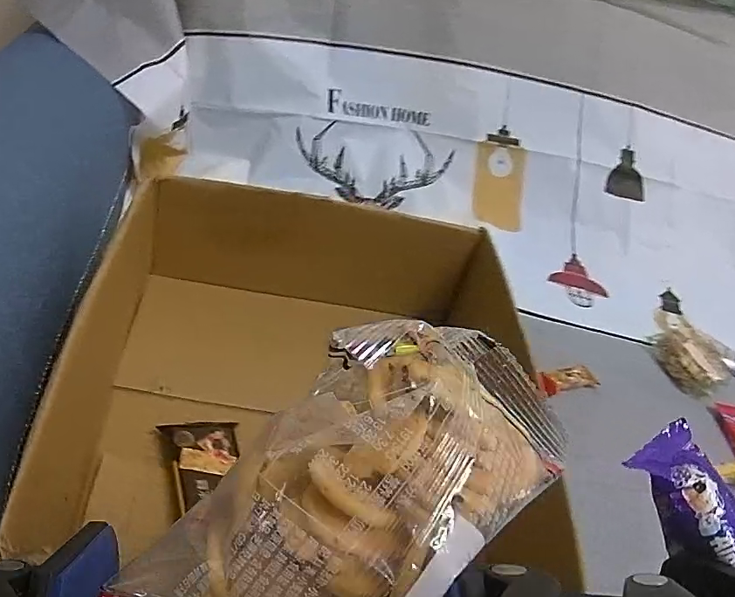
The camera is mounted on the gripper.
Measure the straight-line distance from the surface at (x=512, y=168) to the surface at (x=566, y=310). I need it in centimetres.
18.3
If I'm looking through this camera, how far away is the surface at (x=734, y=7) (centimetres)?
71.3
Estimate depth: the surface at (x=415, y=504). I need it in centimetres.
11.1
